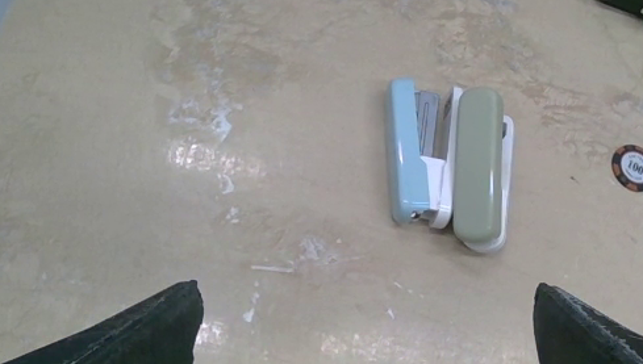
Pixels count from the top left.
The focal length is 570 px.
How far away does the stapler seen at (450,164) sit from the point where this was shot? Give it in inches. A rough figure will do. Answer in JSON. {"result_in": 15}
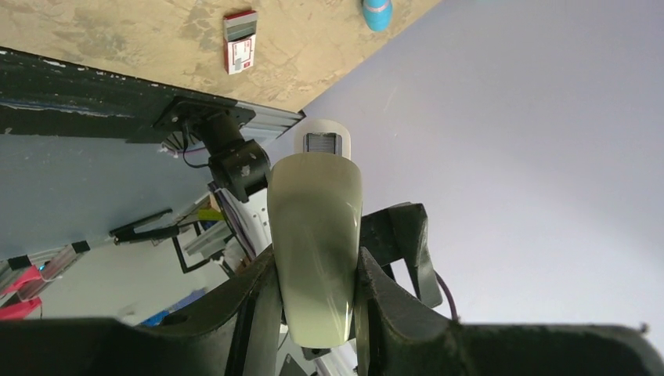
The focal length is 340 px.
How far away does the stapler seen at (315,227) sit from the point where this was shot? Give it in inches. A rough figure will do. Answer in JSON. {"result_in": 4}
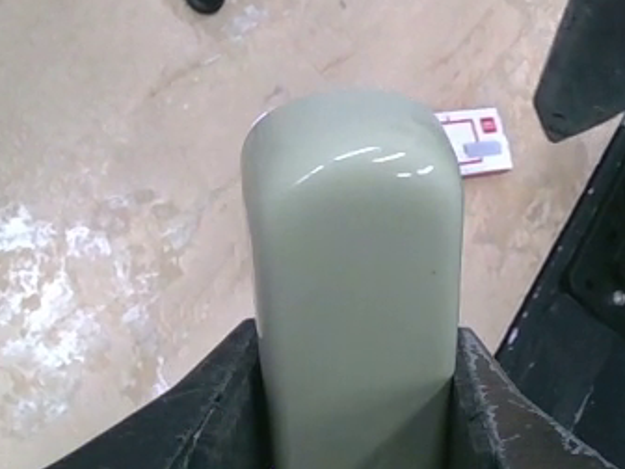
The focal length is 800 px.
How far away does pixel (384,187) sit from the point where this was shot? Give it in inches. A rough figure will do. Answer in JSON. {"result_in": 4}
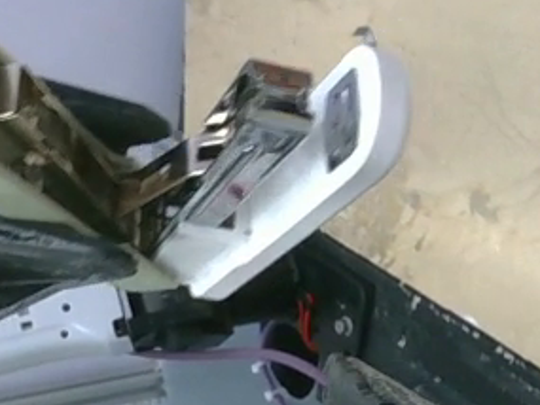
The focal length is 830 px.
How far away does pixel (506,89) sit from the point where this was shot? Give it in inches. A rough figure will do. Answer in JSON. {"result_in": 18}
